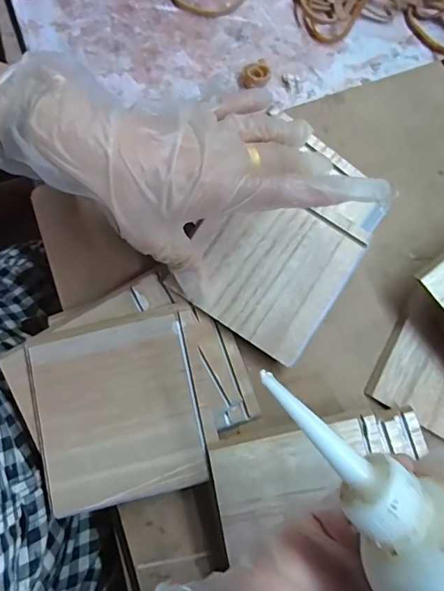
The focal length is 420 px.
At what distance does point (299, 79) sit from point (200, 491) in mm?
314

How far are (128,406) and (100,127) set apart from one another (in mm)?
175

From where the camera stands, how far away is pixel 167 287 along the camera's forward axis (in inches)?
11.47

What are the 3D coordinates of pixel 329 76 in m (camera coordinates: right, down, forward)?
(0.087, -0.181, 0.329)

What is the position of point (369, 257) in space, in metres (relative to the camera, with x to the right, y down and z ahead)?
(0.108, -0.032, 0.322)

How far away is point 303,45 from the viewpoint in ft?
1.084

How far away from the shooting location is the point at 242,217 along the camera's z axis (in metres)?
0.291

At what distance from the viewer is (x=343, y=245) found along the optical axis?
0.297 meters

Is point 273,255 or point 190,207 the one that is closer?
point 190,207

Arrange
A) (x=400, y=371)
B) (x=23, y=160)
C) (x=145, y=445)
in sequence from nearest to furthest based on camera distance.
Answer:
(x=23, y=160), (x=145, y=445), (x=400, y=371)

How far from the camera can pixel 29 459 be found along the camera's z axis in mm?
292

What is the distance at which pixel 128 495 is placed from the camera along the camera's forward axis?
275mm

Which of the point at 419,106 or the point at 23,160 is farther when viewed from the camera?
the point at 419,106

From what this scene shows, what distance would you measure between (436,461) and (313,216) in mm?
159

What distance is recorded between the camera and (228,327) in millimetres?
295

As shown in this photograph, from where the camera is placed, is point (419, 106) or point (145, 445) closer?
point (145, 445)

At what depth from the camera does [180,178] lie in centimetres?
21.7

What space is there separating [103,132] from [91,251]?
124 millimetres

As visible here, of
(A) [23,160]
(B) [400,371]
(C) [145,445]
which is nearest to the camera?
(A) [23,160]

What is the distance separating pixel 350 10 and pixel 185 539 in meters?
0.415

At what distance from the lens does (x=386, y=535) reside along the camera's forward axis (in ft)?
0.571

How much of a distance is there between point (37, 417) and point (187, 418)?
0.317 ft

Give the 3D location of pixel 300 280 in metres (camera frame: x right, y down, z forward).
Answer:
(0.053, -0.013, 0.296)
